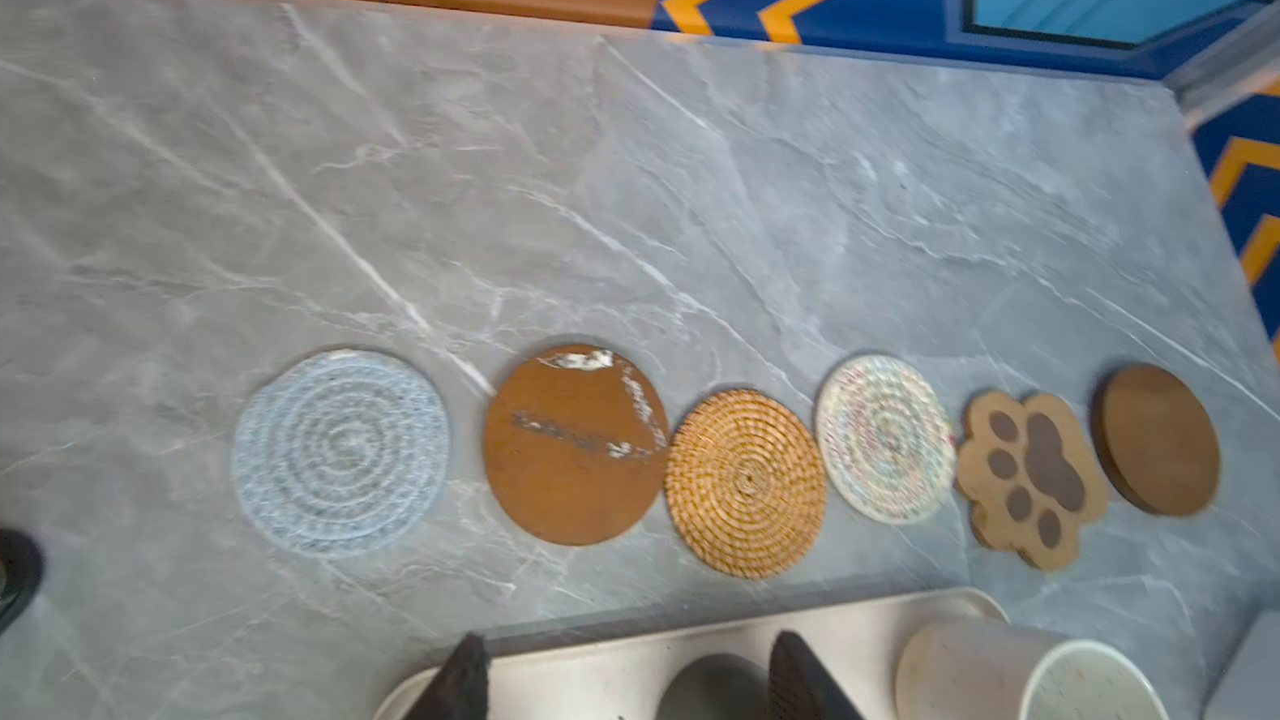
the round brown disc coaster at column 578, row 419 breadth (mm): 107
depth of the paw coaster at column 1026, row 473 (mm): 385
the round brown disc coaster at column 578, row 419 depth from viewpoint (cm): 32.0
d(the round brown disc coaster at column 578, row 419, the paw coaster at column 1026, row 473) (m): 0.321
